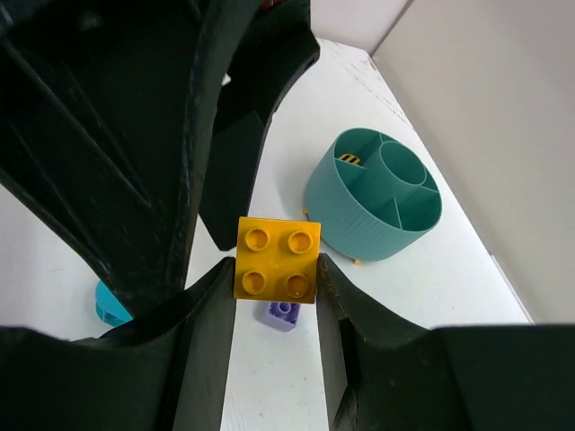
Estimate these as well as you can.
<question>Does the yellow lego at (278, 250) measure more than 5 cm in width? Yes or no?</question>
<answer>No</answer>
<question>Compared with the small purple brick at (280, 314), is the yellow lego at (278, 250) closer to the camera or farther from it?</question>
<answer>Closer</answer>
